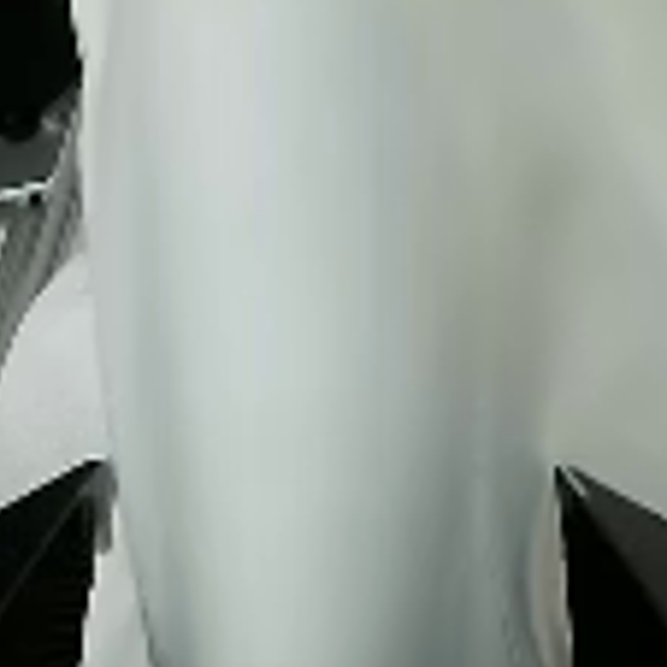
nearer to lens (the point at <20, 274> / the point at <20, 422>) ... The point at <20, 422>.
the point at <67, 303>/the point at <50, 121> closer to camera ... The point at <67, 303>.
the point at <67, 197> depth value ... 0.622 metres.
